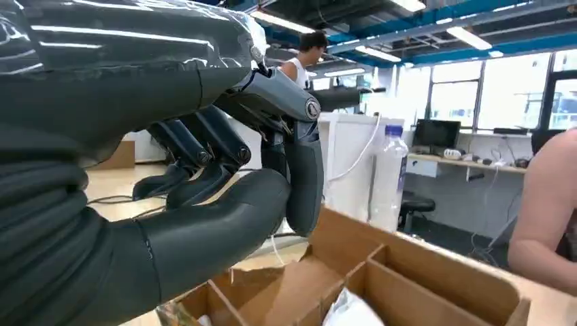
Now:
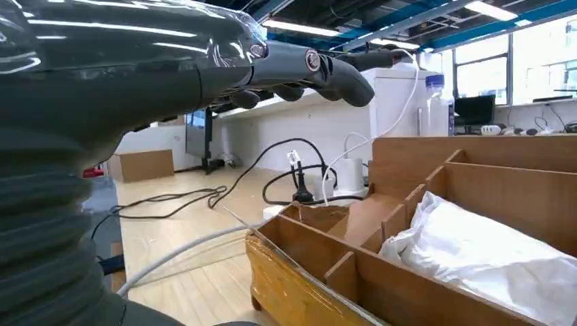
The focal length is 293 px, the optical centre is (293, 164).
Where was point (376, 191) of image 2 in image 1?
[313, 254]
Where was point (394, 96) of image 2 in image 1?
[354, 141]
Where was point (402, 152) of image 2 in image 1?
[338, 227]
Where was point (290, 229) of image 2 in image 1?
[218, 300]
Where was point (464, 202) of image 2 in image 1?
[376, 301]
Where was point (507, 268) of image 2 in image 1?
out of view
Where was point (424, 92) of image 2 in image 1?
[382, 140]
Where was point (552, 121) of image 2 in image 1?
[506, 155]
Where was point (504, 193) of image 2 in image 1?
[407, 306]
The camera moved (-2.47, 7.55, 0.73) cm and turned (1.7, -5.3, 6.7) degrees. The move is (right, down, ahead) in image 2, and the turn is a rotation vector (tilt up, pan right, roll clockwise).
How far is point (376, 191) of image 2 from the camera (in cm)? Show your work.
In image 1: (313, 254)
Lens distortion: small
Without the rotation = (313, 254) rotated by (-1.7, 5.3, -6.7) degrees = (352, 260)
Disparity in y = 260 − 191 = 69 px
Pixels from centre = 260 − 164 = 96 px
Depth = (focal length × move down − pixels from centre × move ahead) / disparity = (293 × 7.55 − 96 × 0.73) / 69 = (2212.15 − 70.08) / 69 = 2142.07 / 69 = 31.0 cm
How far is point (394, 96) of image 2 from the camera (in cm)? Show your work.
In image 1: (354, 141)
Lens distortion: small
Without the rotation = (354, 141) rotated by (-1.7, 5.3, -6.7) degrees = (380, 141)
Disparity in y = 141 − 96 = 45 px
Pixels from centre = 141 − 164 = -23 px
Depth = (focal length × move down − pixels from centre × move ahead) / disparity = (293 × 7.55 − (-23) × 0.73) / 45 = (2212.15 − (-16.79)) / 45 = 2228.94 / 45 = 49.5 cm
